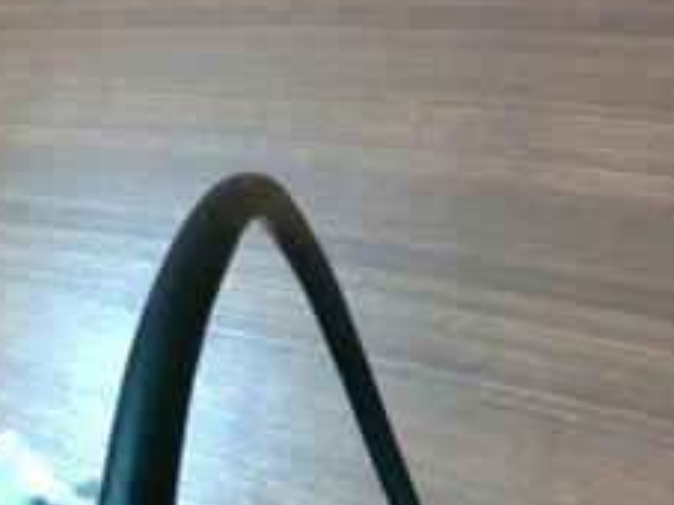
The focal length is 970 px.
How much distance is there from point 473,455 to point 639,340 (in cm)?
8.1

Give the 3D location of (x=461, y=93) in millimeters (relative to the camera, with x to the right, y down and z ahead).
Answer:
(57, -76, 507)

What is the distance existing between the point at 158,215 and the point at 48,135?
10.8cm

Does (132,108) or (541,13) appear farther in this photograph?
(132,108)

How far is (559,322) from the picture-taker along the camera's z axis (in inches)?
17.26

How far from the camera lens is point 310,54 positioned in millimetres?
546

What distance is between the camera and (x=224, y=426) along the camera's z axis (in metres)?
0.457

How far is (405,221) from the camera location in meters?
0.481

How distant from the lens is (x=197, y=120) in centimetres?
54.9

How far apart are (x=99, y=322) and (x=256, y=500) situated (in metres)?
0.138

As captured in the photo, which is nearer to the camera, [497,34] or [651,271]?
[651,271]

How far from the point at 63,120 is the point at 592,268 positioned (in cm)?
31.6

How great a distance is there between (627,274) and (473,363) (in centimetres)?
7.2

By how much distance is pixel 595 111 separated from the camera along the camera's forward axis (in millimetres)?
481

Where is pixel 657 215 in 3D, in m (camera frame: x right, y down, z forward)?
(0.130, -0.014, 0.449)

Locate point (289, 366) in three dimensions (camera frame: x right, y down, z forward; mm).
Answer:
(-24, 54, 462)

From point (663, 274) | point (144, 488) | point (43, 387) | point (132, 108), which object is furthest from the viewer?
point (132, 108)

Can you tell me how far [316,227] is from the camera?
494 millimetres

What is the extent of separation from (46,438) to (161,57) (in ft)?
0.784

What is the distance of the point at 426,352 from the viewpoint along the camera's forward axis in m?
0.447

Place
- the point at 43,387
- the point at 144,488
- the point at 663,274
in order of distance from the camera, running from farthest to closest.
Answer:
the point at 43,387
the point at 663,274
the point at 144,488

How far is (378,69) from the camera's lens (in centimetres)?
52.7
